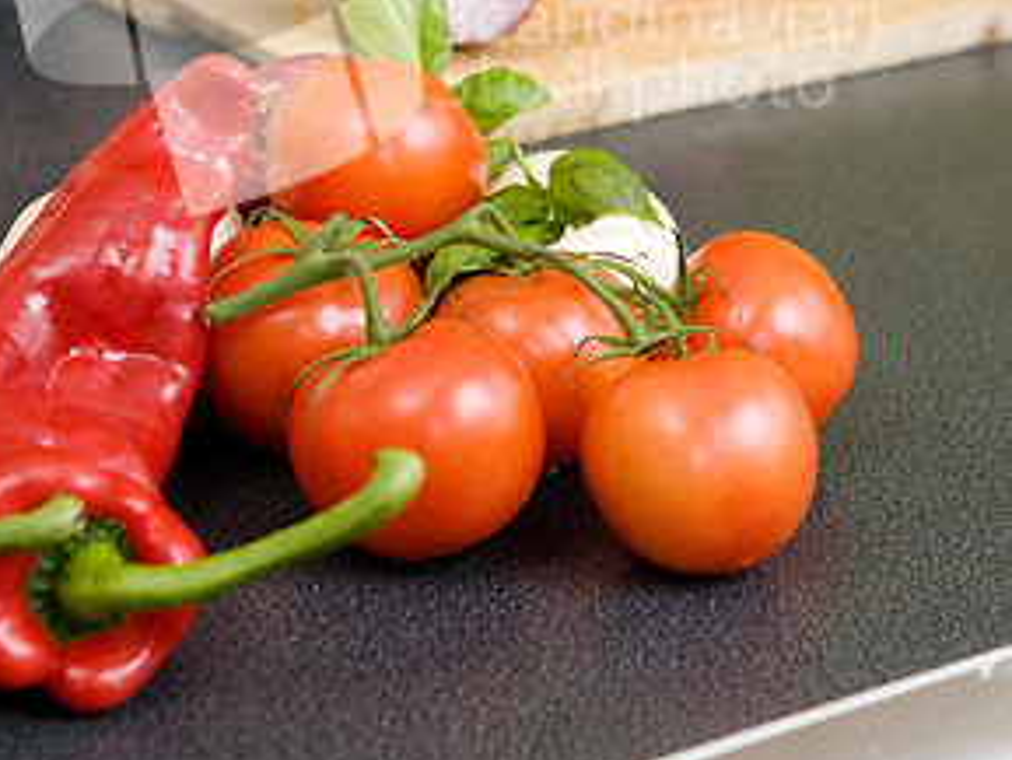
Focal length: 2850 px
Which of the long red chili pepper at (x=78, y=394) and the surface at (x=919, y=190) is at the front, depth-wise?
long red chili pepper at (x=78, y=394)
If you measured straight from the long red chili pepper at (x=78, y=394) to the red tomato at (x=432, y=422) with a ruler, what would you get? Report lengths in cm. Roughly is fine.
8
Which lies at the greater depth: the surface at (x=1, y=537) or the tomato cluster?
tomato cluster
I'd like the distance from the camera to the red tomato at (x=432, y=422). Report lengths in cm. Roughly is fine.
62
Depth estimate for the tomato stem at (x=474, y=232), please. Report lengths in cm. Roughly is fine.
65
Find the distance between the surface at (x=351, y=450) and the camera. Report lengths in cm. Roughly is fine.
63
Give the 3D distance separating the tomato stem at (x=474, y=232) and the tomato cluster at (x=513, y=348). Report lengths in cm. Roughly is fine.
3
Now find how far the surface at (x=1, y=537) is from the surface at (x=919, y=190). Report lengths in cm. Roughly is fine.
41
